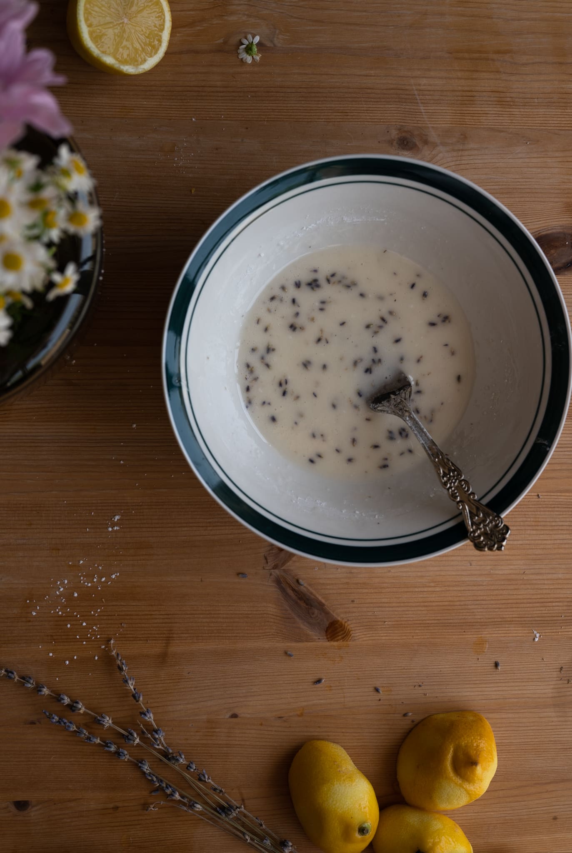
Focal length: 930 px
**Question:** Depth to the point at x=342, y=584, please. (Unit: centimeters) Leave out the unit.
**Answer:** 57.0

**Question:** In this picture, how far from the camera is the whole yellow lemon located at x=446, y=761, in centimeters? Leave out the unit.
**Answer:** 54.8

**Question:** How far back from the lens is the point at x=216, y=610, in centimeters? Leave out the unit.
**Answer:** 56.6

